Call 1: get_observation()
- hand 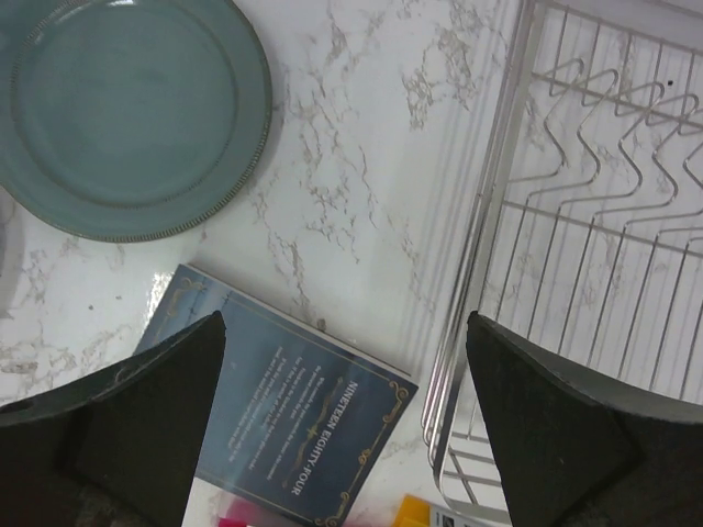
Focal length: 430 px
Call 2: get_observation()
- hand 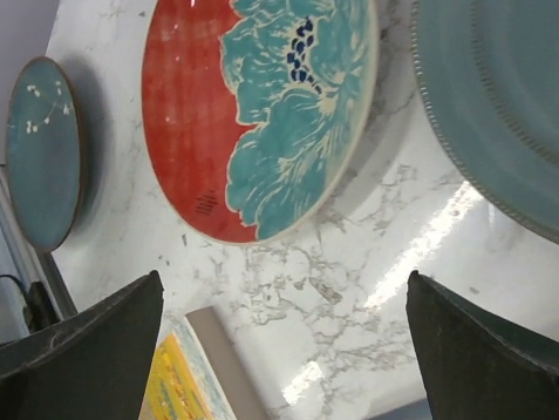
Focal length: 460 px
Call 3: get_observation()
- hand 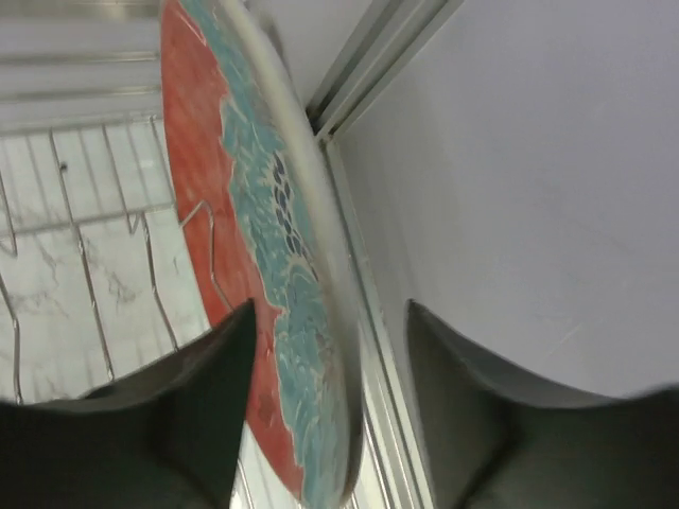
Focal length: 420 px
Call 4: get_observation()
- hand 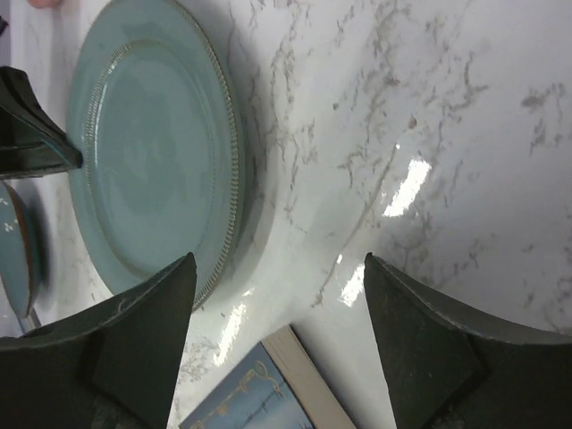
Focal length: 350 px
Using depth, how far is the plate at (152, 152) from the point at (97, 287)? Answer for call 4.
approx. 0.213 m
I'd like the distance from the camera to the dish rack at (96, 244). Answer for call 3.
approx. 0.280 m
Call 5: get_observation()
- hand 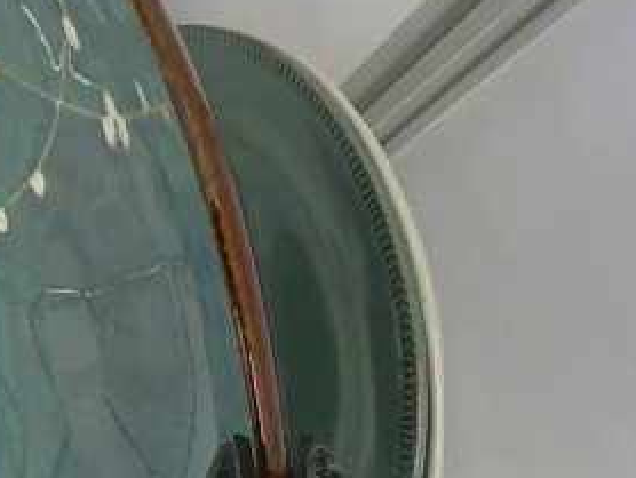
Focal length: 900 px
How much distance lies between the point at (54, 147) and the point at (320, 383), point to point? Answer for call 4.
approx. 0.289 m
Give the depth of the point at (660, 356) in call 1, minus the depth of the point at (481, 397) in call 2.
0.299 m
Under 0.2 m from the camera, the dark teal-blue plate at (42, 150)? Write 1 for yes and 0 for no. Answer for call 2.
0
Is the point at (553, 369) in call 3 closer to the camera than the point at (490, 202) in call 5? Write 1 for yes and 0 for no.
1
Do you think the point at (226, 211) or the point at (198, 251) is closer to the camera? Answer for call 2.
the point at (226, 211)
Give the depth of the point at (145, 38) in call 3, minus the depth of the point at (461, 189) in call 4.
0.101 m
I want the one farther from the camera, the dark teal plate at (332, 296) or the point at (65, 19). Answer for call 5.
the dark teal plate at (332, 296)
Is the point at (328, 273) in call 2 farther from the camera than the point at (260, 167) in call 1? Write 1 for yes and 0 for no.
0
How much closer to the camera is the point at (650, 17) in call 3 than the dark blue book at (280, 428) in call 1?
0.192 m
